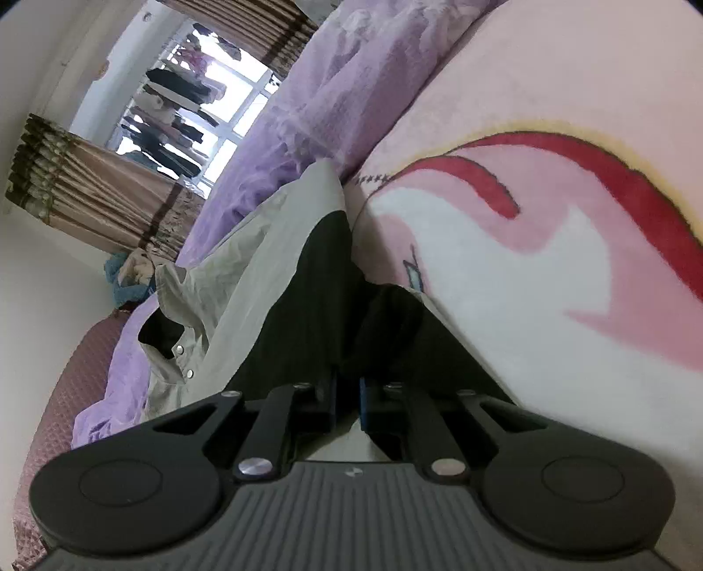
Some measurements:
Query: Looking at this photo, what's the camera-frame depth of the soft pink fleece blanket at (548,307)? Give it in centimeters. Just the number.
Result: 10
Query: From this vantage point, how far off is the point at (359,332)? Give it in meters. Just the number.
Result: 0.15
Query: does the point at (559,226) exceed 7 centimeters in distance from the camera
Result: yes
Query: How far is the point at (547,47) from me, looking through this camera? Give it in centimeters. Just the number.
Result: 15
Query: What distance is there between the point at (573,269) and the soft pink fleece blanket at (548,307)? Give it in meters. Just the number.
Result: 0.02
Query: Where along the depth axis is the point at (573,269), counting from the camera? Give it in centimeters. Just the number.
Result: 10
